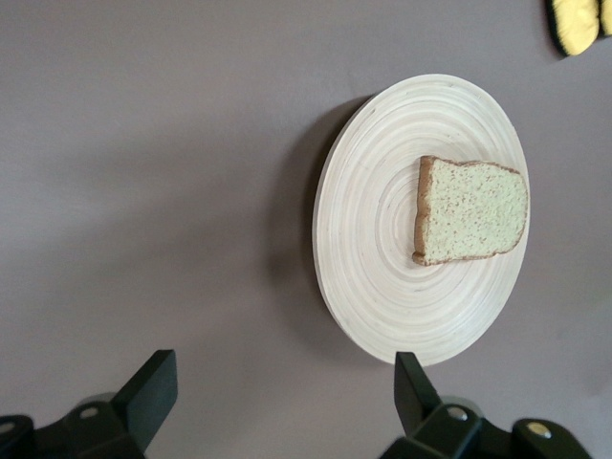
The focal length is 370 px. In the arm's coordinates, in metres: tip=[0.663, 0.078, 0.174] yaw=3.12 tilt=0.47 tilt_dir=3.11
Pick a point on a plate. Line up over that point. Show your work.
Plate: pixel (363, 287)
Spot straight below the gripper: (205, 289)
Offset right in the image ≈ 0.150 m
Offset up in the image ≈ -0.012 m
Image right, in the arm's axes = (cos(yaw), sin(yaw)) = (cos(3.12), sin(3.12)) = (-1.000, 0.022)
Image up, in the arm's axes = (-sin(yaw), cos(yaw)) = (-0.022, -1.000)
Move = offset right * image right + offset up * image up = 0.150 * (-1.000, 0.022) + (-0.012) * (-0.022, -1.000) = (-0.150, 0.015) m
New position = tip + move = (0.663, 0.078) + (-0.150, 0.015) = (0.513, 0.093) m
Length of the move = sqrt((-0.150)^2 + 0.015^2) = 0.151 m
Lined up before the move (within 0.02 m)? 0.151 >= 0.02, so no
